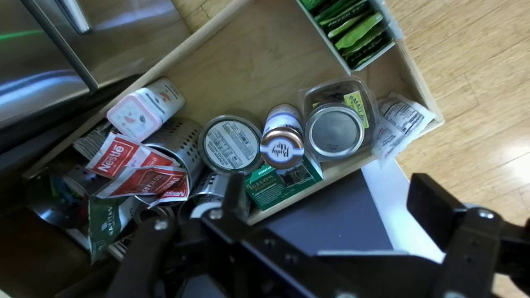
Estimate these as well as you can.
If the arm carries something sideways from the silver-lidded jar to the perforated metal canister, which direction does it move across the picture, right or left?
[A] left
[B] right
A
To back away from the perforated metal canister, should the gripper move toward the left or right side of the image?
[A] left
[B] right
B
